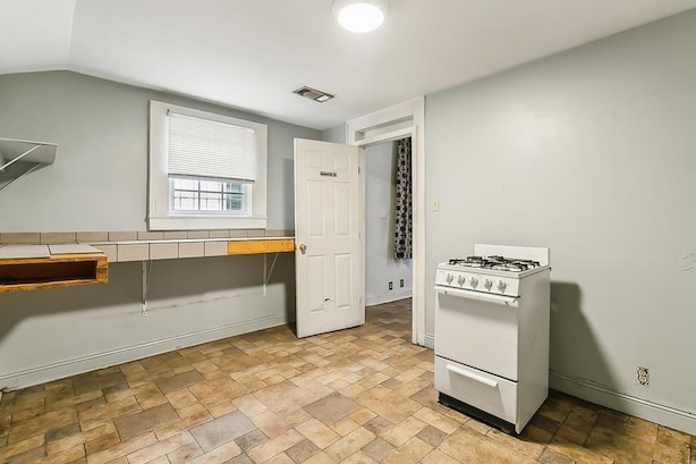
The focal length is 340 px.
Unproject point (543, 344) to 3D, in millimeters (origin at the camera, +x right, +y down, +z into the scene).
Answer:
(1266, 727, 2187)

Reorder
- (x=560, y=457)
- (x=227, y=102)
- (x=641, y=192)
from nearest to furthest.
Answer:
(x=560, y=457)
(x=641, y=192)
(x=227, y=102)

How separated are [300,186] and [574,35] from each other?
2.49 m

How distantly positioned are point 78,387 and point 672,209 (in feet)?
13.3

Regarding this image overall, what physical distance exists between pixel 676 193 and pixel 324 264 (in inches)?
110

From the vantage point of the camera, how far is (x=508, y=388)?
6.14 feet

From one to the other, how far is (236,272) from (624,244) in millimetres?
3282

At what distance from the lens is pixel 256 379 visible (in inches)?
101

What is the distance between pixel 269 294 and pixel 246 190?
3.91 ft

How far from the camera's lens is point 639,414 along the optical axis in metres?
2.04

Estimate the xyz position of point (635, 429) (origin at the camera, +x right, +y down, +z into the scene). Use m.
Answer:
(1.65, 1.13, 1.93)

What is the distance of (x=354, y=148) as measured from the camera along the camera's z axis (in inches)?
152

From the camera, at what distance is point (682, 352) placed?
1.92 m

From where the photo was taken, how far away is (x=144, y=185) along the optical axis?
301cm

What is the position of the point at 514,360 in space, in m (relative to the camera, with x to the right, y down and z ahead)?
(0.91, 0.70, 1.85)

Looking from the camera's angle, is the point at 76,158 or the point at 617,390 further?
the point at 76,158

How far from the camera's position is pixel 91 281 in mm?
1810

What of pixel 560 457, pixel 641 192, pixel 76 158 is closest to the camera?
pixel 560 457

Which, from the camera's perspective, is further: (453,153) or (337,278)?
(337,278)

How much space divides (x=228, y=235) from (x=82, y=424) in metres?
1.88

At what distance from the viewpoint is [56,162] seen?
260 cm

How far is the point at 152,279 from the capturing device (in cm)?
305

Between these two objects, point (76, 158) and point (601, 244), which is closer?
point (601, 244)
